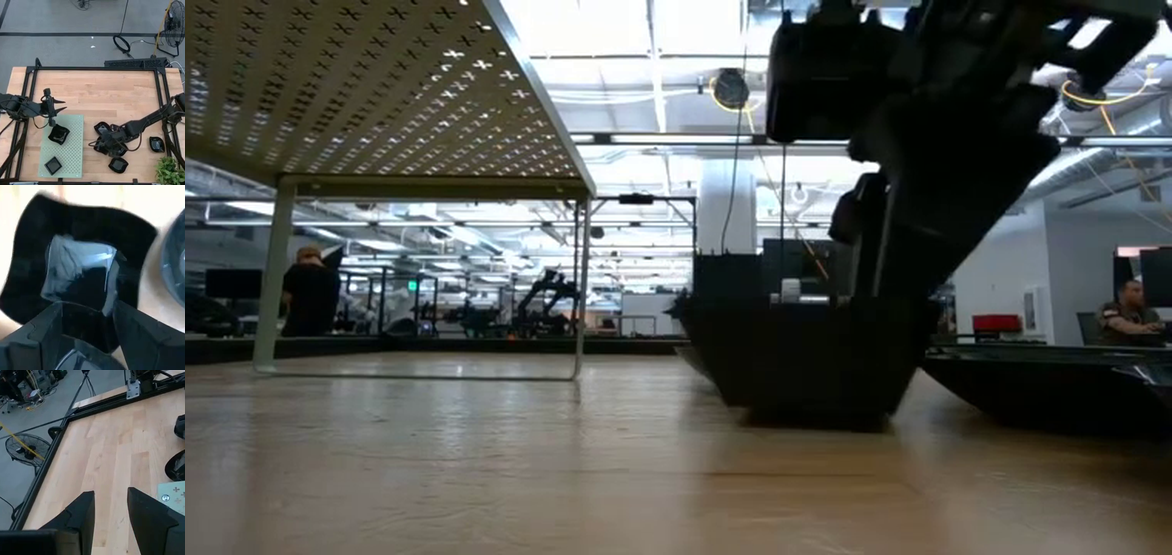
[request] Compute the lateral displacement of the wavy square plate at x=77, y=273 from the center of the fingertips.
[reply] 0.5 cm to the left
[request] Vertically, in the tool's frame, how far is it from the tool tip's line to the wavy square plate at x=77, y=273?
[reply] 1.1 cm up
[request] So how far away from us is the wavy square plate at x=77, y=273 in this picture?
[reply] 14.0 cm
